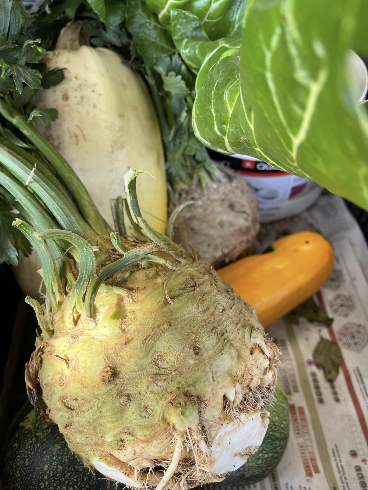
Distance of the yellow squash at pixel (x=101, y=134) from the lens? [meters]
About 0.458 m.
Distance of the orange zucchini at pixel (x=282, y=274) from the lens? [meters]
About 0.508 m.
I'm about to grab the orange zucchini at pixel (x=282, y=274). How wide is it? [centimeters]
About 6.0 cm.
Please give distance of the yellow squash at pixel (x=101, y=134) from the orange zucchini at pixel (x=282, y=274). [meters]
About 0.207 m.
